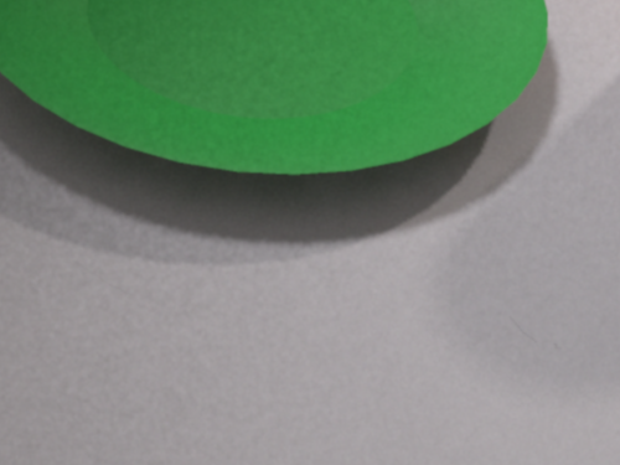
Tell me how far it is between the spot at (x=345, y=42) and the plate at pixel (x=259, y=30). A rough figure will do. Tell me briefly. Answer: 32 millimetres
Tell me how far it is between the spot at (x=79, y=5) and the spot at (x=280, y=435). A rough figure will do. Tell me briefly. Answer: 216 millimetres
Tell me how far it is between the spot at (x=249, y=164) and the spot at (x=164, y=99). A rough figure will do. Tell me briefly. Answer: 58 millimetres
Tell me how far it is between the spot at (x=371, y=284) and the spot at (x=221, y=148). A rough figure will do. Tell me briefly. Answer: 70 millimetres
At what distance from the camera does the spot at (x=345, y=42) appear? A rough figure will do. Answer in a sentence. Answer: The depth is 643 millimetres.
the plate at pixel (x=259, y=30) further than 1000 millimetres from cam Answer: Nope
